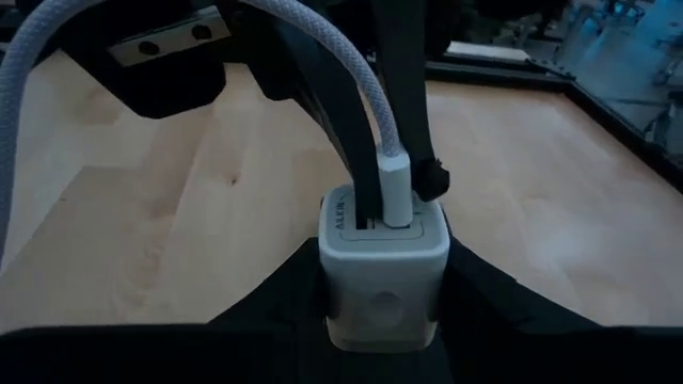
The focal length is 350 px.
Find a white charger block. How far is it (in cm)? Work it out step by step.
Position in the image: (384, 262)
Edge pixels: (324, 267), (442, 272)
Span in pixels = √((442 − 324)² + (272 − 267)²) = 118 px
Real span ≈ 2.9 cm
Distance = focal length × real span ÷ span in pixels = 350 × 2.9 ÷ 118 = 8.6 cm
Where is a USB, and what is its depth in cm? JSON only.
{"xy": [396, 176], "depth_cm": 8.4}
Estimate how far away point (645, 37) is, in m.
4.02
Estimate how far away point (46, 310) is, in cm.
19.7
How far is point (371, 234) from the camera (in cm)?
8.7
